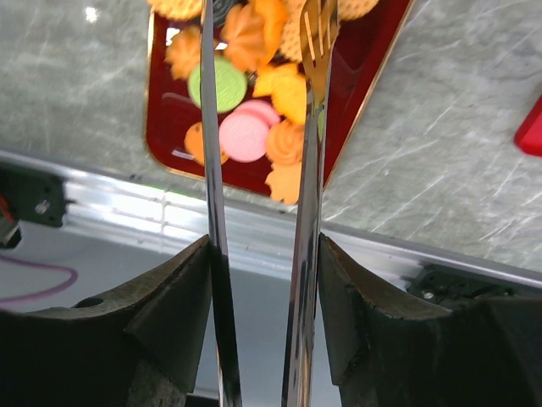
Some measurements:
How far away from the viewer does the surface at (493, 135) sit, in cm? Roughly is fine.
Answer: Its depth is about 29 centimetres.
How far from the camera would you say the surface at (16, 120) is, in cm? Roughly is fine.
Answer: Looks like 30 centimetres.
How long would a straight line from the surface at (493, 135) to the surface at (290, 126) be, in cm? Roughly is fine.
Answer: About 18 centimetres.
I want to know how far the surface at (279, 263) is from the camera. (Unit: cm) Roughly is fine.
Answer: 39 centimetres, roughly.
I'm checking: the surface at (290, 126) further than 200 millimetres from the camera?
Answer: yep
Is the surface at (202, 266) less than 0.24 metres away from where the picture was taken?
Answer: yep
